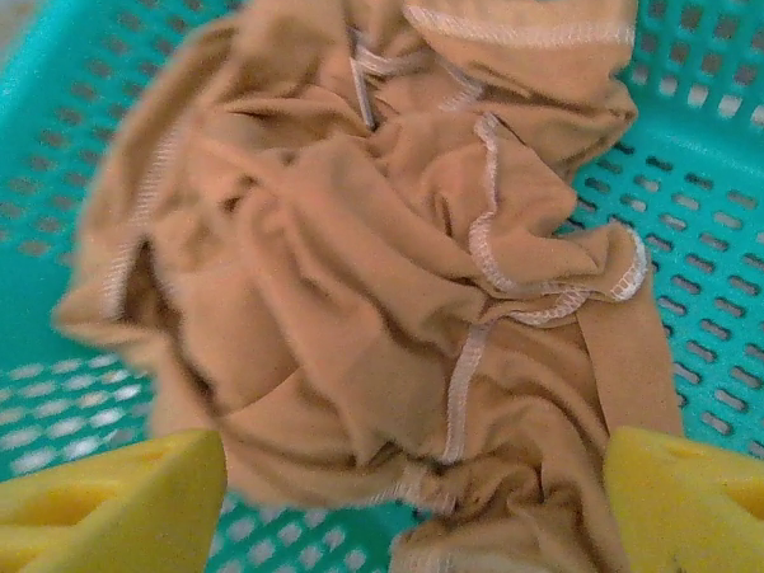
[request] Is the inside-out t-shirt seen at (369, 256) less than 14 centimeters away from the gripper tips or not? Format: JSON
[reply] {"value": true}
